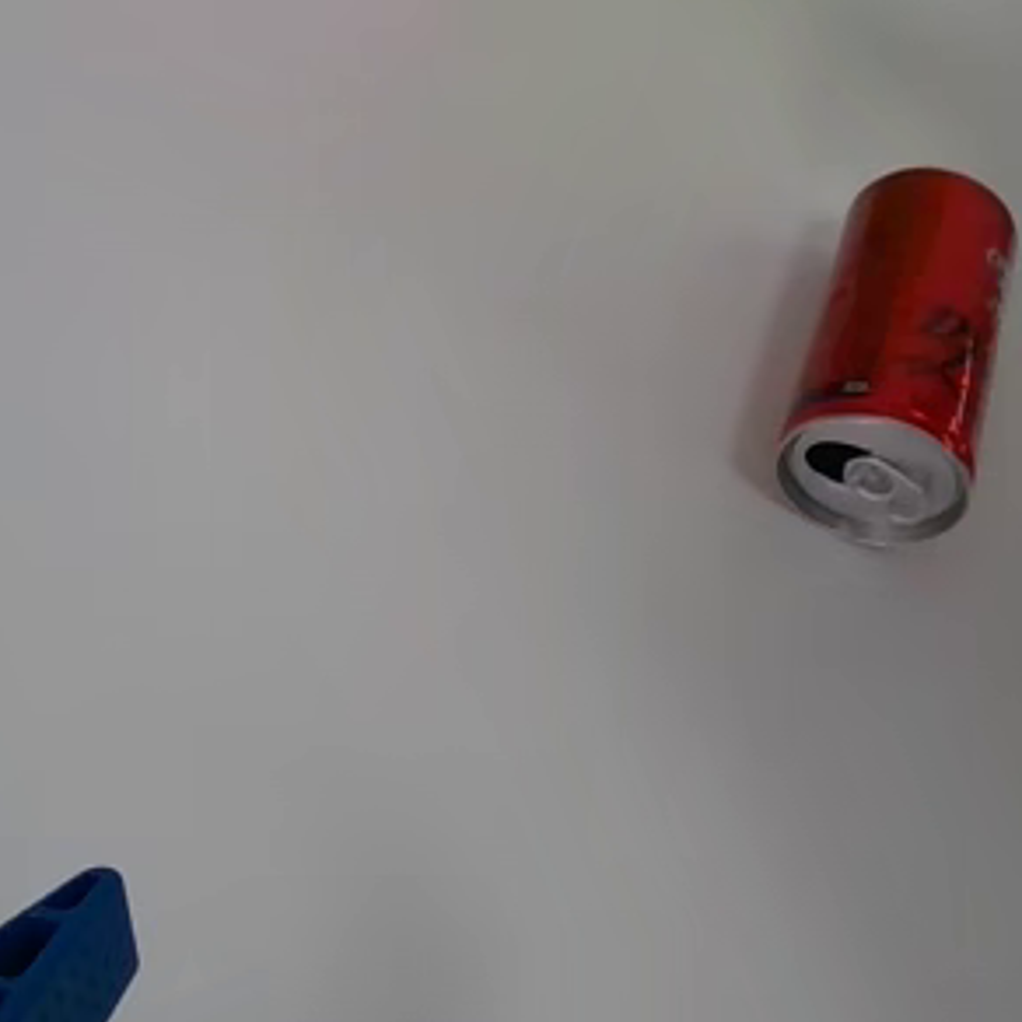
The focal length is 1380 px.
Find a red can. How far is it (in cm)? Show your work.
Location: (890, 404)
Opposite edges: (818, 335), (987, 378)
Apparent size = √((987 - 818)² + (378 - 335)²) = 174 px
True size ≈ 4.5 cm
Distance from the camera = focal length · true size / apparent size = 1380 · 4.5 / 174 = 35.7 cm
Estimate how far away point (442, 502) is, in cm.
31.9
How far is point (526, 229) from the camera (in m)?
0.374
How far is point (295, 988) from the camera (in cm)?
25.2
